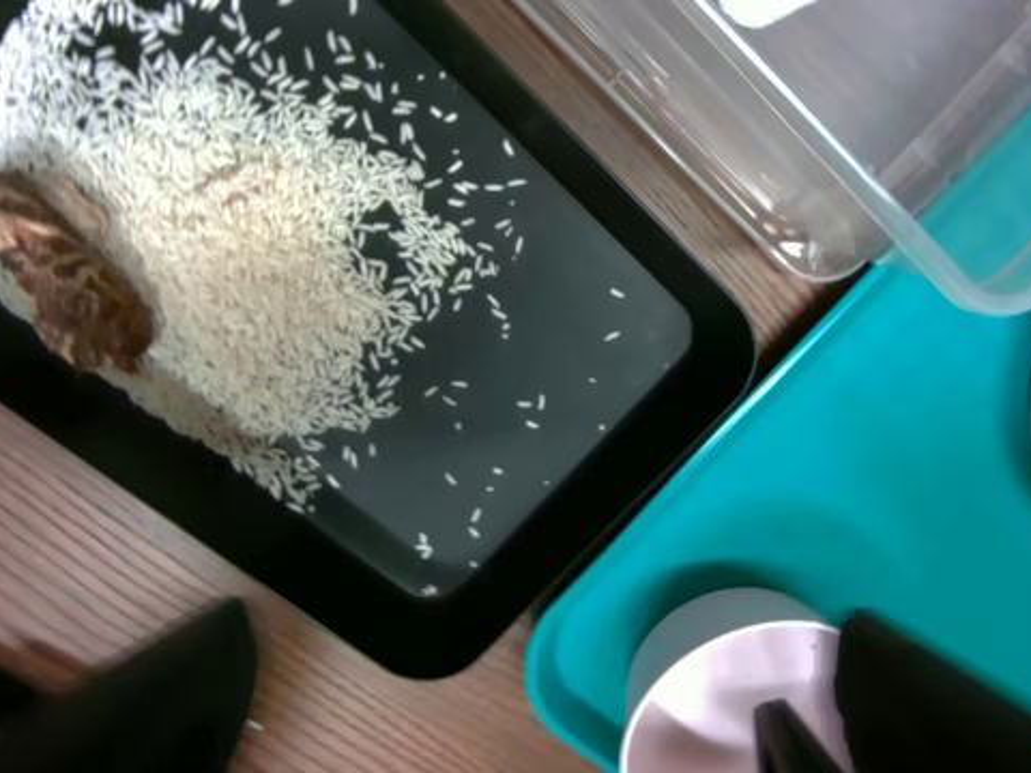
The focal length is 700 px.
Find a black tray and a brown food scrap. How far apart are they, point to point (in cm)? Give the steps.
Black tray: at (639, 389), depth ~ 28.4 cm
Brown food scrap: at (95, 325), depth ~ 23.1 cm
Gap in the image plane ~ 18.9 cm
Depth gap = 28.4 - 23.1 = 5.3 cm
Total distance = sqrt(gap in the image plane**2 + depth gap**2) = sqrt(18.9**2 + 5.3**2) = 19.6 cm
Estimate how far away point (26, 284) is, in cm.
22.8
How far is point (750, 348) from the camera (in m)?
0.249
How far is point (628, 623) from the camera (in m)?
0.311
